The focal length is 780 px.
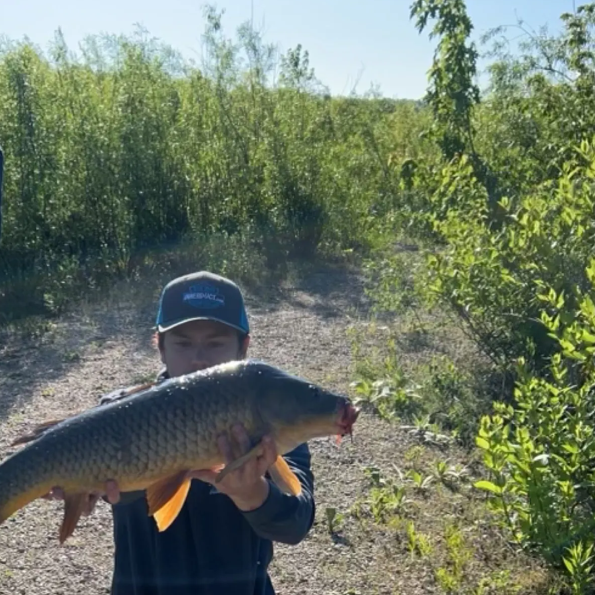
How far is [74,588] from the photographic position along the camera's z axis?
3.28 meters

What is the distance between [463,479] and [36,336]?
4163 millimetres

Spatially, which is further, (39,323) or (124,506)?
(39,323)

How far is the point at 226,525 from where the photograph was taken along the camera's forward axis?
6.83ft

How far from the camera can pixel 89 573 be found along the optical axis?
3.39 meters

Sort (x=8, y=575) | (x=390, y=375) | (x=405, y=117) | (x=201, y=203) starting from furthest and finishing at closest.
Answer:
(x=405, y=117) → (x=201, y=203) → (x=390, y=375) → (x=8, y=575)

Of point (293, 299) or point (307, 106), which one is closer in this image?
point (293, 299)

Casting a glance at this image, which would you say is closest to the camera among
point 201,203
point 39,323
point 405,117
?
point 39,323

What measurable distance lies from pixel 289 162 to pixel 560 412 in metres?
7.51

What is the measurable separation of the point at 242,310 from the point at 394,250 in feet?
26.1

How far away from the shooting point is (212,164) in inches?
378

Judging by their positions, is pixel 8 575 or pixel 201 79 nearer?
pixel 8 575

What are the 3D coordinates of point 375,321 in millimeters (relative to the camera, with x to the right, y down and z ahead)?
(703, 216, 7088)

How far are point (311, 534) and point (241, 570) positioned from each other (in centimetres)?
170

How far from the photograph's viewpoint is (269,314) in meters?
7.48

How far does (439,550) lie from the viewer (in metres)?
3.45

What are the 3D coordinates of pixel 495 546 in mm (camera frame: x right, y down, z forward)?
(865, 1090, 3457)

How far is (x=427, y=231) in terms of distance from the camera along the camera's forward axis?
7611 mm

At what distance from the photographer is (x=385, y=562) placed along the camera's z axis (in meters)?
3.43

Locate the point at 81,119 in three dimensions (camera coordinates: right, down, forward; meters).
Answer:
(-2.30, -1.90, 8.23)

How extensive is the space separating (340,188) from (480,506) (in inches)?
264

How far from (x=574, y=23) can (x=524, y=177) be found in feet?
4.79

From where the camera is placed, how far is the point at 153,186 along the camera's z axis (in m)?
8.82
